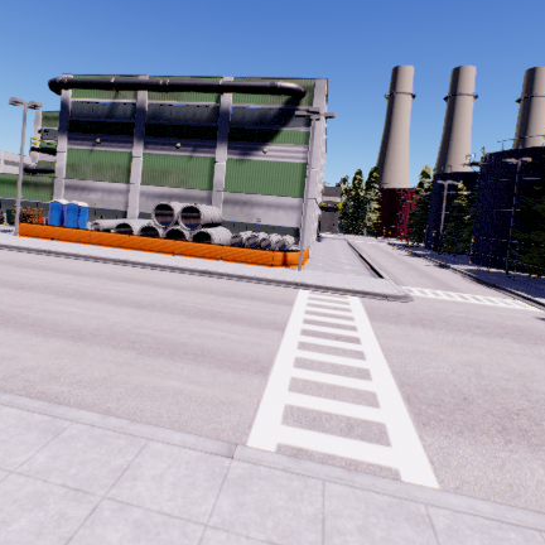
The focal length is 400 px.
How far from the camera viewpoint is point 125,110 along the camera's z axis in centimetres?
3500

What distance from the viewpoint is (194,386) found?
862 centimetres

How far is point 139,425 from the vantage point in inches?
251

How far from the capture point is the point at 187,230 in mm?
29218

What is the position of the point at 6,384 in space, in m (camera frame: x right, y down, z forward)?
(-5.12, 2.11, 7.58)

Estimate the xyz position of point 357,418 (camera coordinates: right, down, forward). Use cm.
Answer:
(156, 269, 830)

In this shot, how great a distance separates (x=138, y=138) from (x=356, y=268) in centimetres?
2258

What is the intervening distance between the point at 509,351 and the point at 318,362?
7197 millimetres

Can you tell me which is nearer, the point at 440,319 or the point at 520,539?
the point at 520,539

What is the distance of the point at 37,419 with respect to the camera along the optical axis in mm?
6155

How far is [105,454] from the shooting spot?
562 cm

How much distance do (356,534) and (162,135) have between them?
116 ft

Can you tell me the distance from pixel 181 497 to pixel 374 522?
89.3 inches

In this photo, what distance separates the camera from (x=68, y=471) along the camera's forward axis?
17.0 feet

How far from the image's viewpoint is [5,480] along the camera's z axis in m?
4.87

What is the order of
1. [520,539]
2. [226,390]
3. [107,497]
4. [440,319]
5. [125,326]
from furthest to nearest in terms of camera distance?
1. [440,319]
2. [125,326]
3. [226,390]
4. [520,539]
5. [107,497]

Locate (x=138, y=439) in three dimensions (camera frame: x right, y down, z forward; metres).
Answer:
(-1.99, 2.40, 6.07)

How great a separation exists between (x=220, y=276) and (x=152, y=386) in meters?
13.4

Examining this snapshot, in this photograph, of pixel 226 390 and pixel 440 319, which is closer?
pixel 226 390

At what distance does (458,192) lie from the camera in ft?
194

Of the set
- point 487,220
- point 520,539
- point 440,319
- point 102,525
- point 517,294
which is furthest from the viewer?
point 487,220

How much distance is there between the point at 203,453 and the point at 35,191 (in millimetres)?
39835

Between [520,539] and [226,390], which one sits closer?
[520,539]
